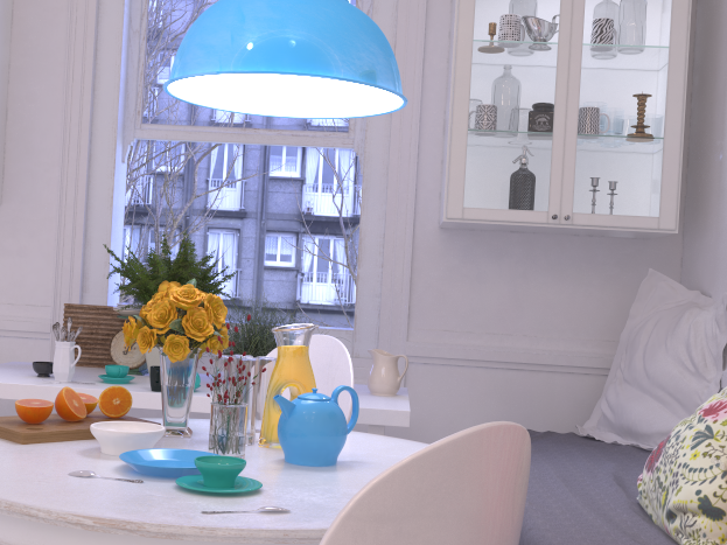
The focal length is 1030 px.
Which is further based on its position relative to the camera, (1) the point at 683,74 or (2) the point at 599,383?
(2) the point at 599,383

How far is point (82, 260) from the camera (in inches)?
165

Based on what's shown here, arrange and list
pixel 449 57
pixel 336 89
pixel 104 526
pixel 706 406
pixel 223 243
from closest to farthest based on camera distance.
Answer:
pixel 104 526 → pixel 706 406 → pixel 336 89 → pixel 449 57 → pixel 223 243

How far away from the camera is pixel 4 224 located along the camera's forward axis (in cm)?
420

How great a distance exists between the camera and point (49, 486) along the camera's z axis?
5.42ft

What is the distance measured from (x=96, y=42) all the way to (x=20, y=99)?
0.39 m

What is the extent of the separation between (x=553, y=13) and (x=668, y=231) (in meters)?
0.87

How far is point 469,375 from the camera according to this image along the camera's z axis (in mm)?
4127

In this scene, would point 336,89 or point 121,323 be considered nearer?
point 336,89

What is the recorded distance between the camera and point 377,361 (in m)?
3.51

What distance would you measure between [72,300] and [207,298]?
2152 mm

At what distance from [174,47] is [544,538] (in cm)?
287

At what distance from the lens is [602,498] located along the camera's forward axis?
8.68 ft

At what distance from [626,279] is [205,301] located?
2.34 meters

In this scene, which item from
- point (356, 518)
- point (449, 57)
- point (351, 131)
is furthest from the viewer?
point (351, 131)

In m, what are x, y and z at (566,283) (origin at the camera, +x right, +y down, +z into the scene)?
(0.79, 0.04, 4.12)

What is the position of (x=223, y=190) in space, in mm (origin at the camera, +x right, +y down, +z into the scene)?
(-1026, -598, 7532)

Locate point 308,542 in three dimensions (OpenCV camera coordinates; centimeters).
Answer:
(-8, 39, 149)

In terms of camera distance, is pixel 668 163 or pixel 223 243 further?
pixel 223 243

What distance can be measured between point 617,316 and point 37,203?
238 cm

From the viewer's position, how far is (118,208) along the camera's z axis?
4.30 meters

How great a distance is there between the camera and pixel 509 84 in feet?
12.3

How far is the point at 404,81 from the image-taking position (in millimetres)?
4151
